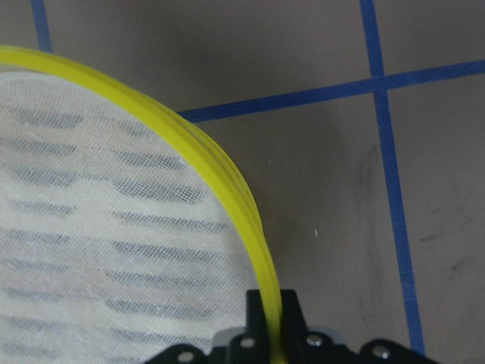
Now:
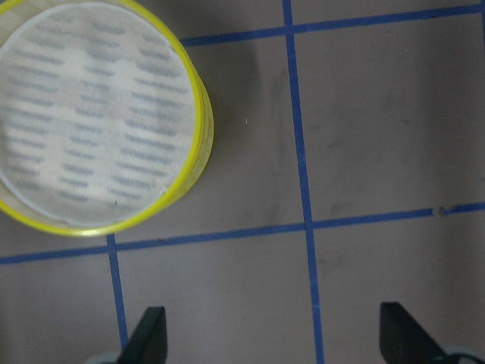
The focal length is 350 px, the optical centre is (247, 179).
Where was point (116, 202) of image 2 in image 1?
out of view
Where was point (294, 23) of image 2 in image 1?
[386, 73]
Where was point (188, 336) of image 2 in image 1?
out of view
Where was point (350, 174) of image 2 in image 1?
out of view
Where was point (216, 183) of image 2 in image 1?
hidden
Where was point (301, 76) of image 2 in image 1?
[403, 157]
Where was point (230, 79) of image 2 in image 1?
[287, 167]
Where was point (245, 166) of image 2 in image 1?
[317, 306]
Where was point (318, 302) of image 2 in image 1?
out of view
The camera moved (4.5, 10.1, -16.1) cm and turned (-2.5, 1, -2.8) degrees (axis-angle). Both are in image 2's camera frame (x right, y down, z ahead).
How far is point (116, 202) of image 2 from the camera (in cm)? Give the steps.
Match in image 1: out of view, so can't triangulate
Depth ≈ 34.1 cm
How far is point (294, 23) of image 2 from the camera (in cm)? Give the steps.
Match in image 1: (386, 73)
Lens distortion: small
Without the rotation = (386, 73) rotated by (2.5, -1, 2.8) degrees = (386, 64)
Parallax in x = 386 − 294 = 92 px
Pixels from centre = 386 − 247 = 139 px
Depth = (focal length × move right − pixels from centre × move ahead) / parallax = (350 × 4.5 − 139 × (-16.1)) / 92 = (1575 − (-2237.9)) / 92 = 3812.9 / 92 = 41.4 cm
